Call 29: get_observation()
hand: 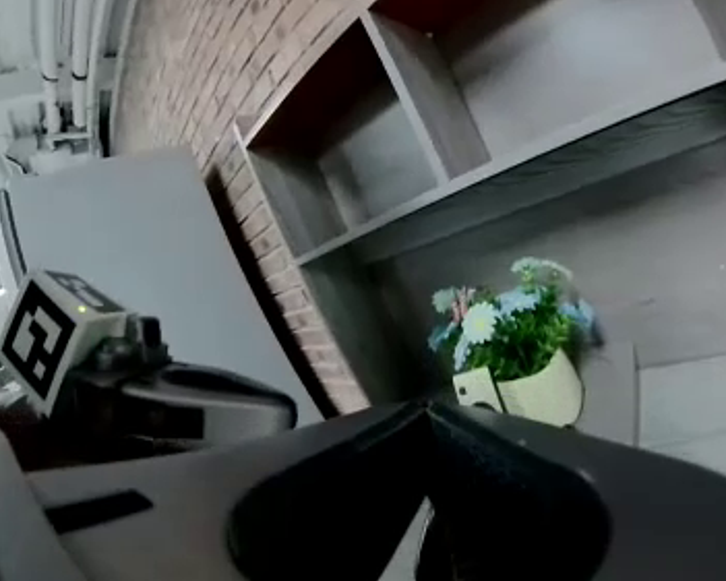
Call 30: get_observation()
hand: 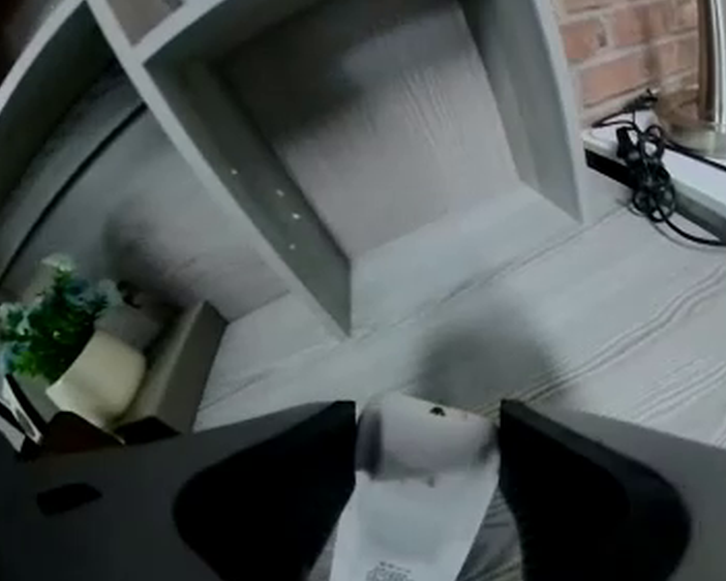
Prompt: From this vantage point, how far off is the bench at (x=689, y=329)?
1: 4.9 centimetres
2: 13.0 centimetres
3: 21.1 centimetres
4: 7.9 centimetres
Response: 2

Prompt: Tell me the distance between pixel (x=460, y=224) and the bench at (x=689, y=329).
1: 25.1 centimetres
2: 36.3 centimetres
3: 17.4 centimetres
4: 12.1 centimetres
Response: 1

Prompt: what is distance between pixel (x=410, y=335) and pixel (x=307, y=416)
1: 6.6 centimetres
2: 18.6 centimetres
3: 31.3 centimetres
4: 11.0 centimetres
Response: 2

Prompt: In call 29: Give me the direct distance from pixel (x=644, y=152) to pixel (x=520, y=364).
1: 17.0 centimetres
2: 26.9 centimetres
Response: 2

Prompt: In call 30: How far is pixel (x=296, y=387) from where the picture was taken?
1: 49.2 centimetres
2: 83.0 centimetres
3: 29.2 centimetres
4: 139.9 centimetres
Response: 3

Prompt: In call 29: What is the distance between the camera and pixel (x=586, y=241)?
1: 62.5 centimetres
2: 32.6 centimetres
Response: 2

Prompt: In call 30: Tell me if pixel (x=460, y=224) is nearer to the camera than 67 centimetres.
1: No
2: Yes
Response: 2

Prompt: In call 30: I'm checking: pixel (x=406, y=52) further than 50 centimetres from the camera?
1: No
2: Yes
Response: 1

